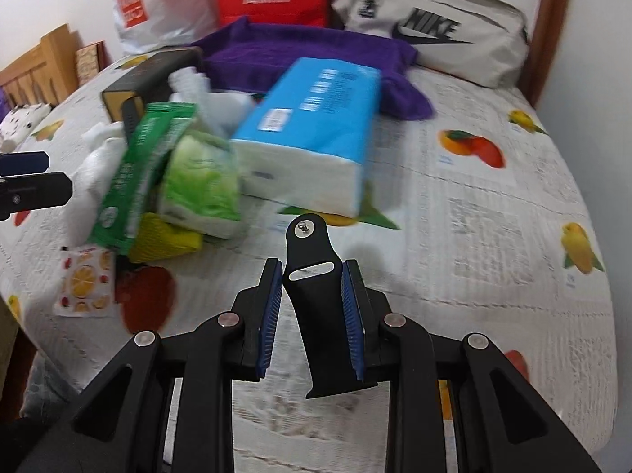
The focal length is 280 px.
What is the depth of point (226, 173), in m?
0.187
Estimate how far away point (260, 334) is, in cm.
7.3
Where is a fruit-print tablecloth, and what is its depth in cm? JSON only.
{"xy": [486, 206], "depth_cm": 21.1}
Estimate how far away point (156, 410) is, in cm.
4.5
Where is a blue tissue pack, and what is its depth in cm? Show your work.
Position in the image: (311, 130)
Edges: (242, 122), (368, 143)
Span in pixels = √((368 - 242)² + (143 - 122)²) = 128 px
Real span ≈ 8.9 cm
Depth = focal length × real span / span in pixels = 280 × 8.9 / 128 = 19.5 cm
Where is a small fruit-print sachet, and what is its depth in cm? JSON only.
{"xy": [86, 282], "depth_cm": 15.0}
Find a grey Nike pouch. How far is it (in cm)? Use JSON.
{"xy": [432, 22], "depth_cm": 35.7}
